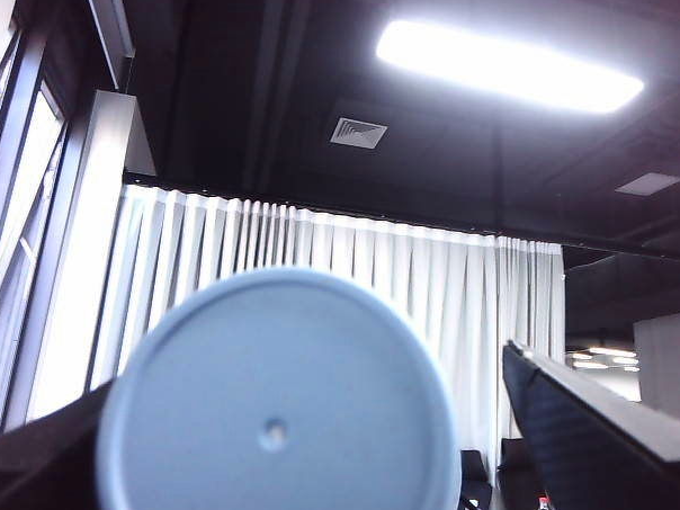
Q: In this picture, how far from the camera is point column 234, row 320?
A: Measured from the camera, point column 234, row 320 is 9.1 centimetres away.
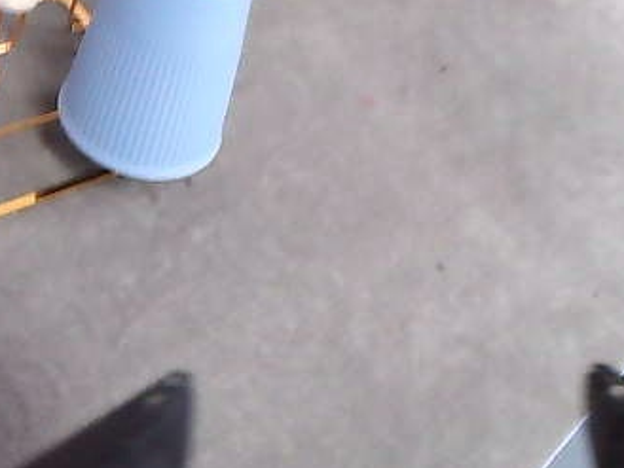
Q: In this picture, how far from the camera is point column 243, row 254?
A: Measured from the camera, point column 243, row 254 is 48.6 centimetres away.
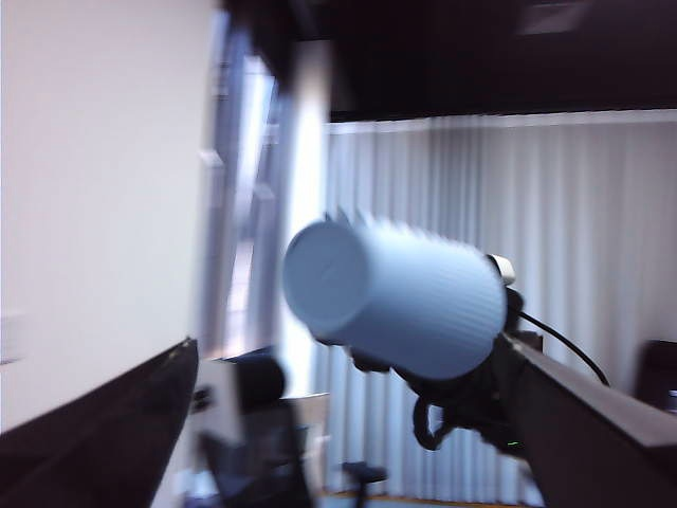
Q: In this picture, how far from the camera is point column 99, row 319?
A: Measured from the camera, point column 99, row 319 is 119.2 centimetres away.
